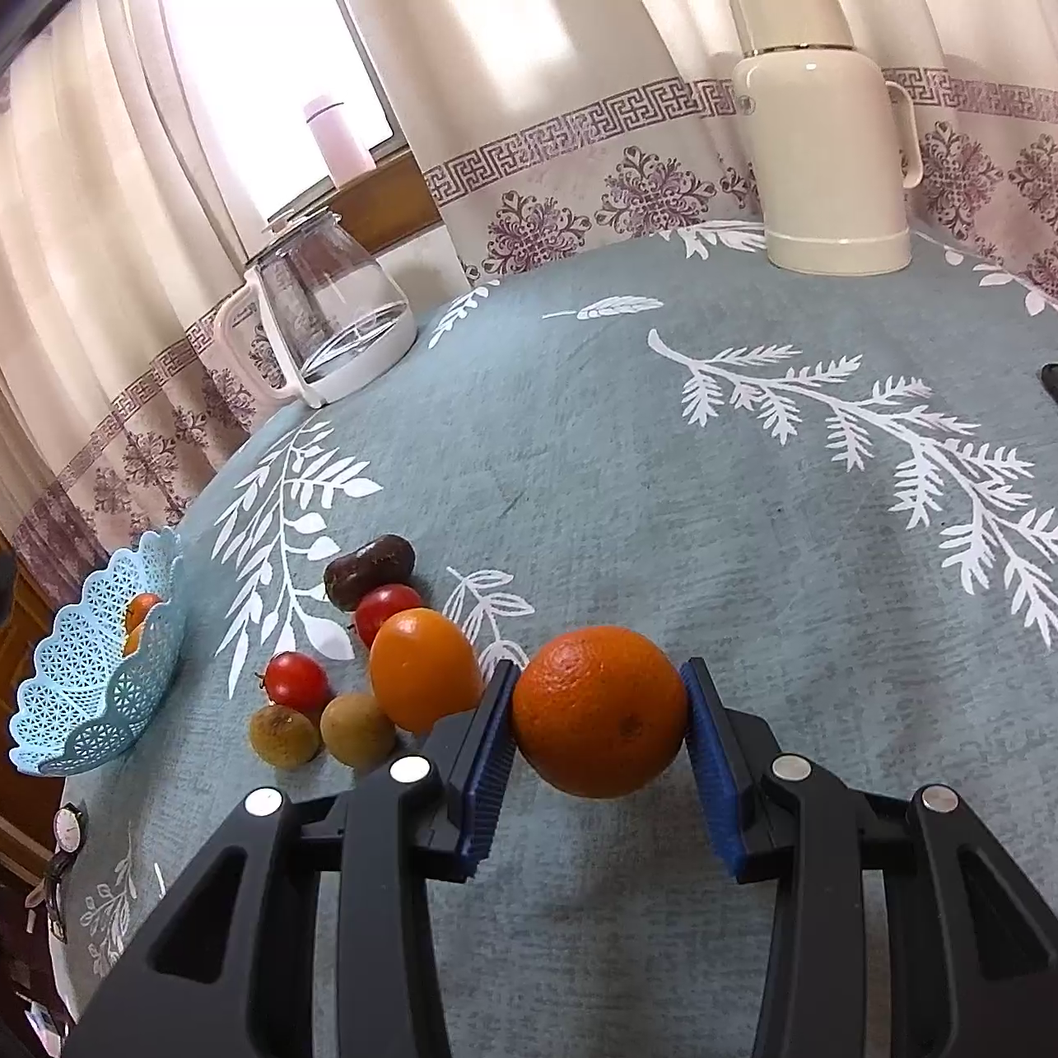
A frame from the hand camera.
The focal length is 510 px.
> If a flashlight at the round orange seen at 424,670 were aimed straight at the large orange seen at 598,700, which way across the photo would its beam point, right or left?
Right
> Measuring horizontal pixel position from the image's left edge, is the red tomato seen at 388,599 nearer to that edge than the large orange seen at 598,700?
Yes
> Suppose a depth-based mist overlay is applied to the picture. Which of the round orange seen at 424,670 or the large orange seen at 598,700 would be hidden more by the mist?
The round orange
